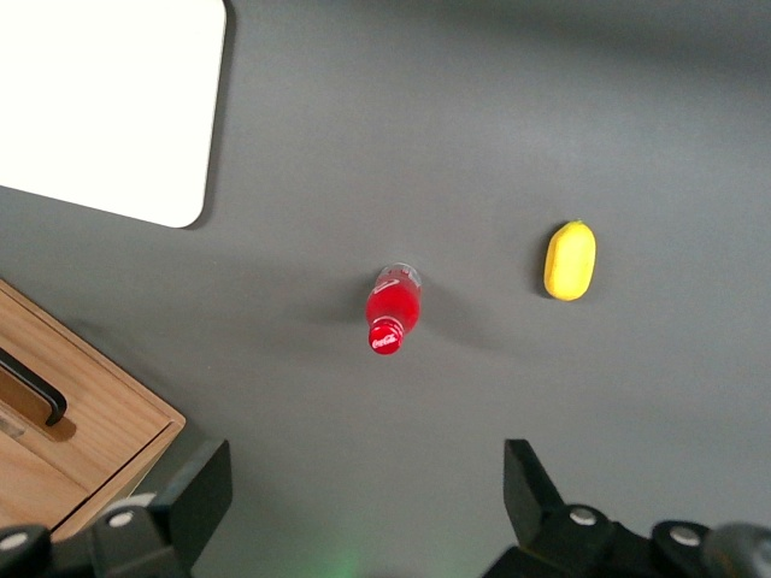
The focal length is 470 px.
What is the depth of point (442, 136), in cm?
50.6
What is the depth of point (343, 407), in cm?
59.5
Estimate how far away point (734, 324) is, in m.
0.536
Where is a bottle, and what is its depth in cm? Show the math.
Pixel: (394, 298)
Opposite edges: (366, 305), (419, 312)
Span in pixels = √((419 − 366)² + (312 − 305)²) = 53 px
Real span ≈ 5.2 cm
Depth = focal length × real span ÷ span in pixels = 470 × 5.2 ÷ 53 = 46.1 cm
